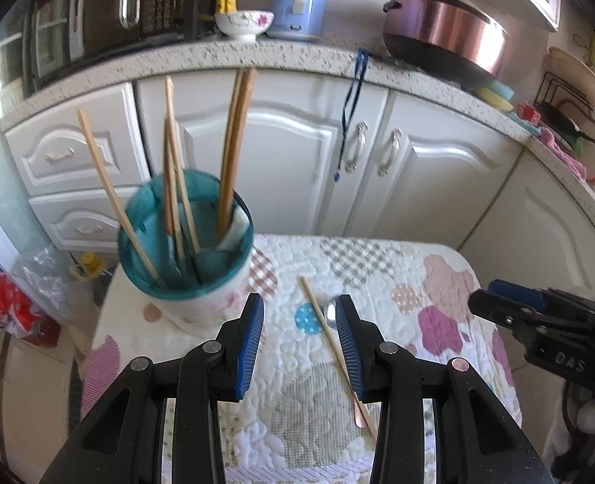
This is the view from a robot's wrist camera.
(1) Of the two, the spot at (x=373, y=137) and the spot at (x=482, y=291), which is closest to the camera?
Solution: The spot at (x=482, y=291).
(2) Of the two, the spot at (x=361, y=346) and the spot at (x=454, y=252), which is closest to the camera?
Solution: The spot at (x=361, y=346).
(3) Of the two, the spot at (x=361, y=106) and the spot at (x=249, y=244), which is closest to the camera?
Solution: The spot at (x=249, y=244).
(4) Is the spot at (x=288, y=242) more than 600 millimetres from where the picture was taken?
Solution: No.
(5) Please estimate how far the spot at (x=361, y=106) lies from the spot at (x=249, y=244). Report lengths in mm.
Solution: 329 millimetres.
